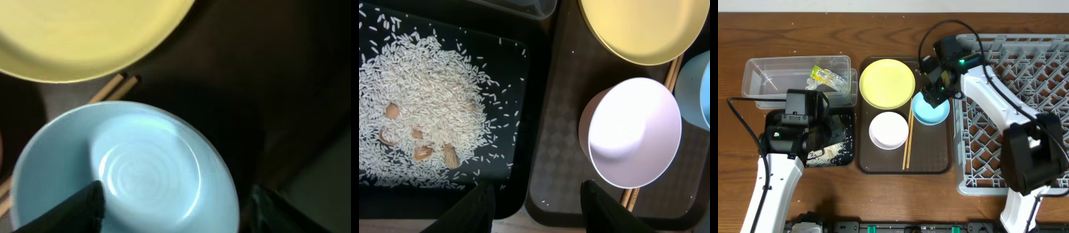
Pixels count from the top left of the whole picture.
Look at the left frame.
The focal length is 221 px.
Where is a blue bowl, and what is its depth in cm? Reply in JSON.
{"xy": [143, 162], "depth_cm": 15.1}
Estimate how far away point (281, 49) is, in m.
0.138
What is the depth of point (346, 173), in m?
0.143
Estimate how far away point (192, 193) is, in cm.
14.9
